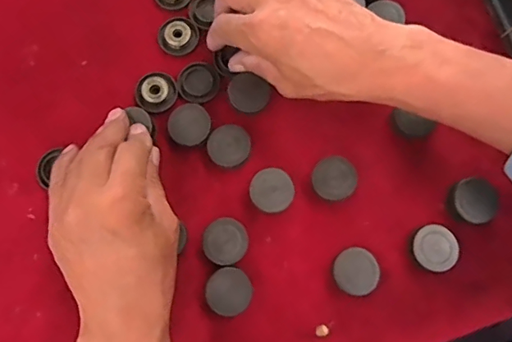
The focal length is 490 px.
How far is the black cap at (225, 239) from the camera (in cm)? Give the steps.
Edge pixels: (225, 217), (225, 266)
Actual span ≈ 3.6 cm
Span in pixels = 266 − 217 = 49 px
Distance from the camera = focal length × actual span ÷ span in pixels = 490 × 3.6 ÷ 49 = 36.0 cm
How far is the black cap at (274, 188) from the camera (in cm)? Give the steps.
Edge pixels: (248, 191), (295, 191)
Actual span ≈ 3.5 cm
Span in pixels = 295 − 248 = 47 px
Distance from the camera = focal length × actual span ÷ span in pixels = 490 × 3.5 ÷ 47 = 36.5 cm
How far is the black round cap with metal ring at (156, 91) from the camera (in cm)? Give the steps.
Edge pixels: (134, 93), (177, 93)
Actual span ≈ 3.4 cm
Span in pixels = 177 − 134 = 43 px
Distance from the camera = focal length × actual span ÷ span in pixels = 490 × 3.4 ÷ 43 = 38.7 cm
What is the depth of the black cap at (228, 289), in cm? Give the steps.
Edge pixels: (228, 267), (228, 317)
Actual span ≈ 3.6 cm
Span in pixels = 317 − 267 = 50 px
Distance from the camera = focal length × actual span ÷ span in pixels = 490 × 3.6 ÷ 50 = 35.3 cm
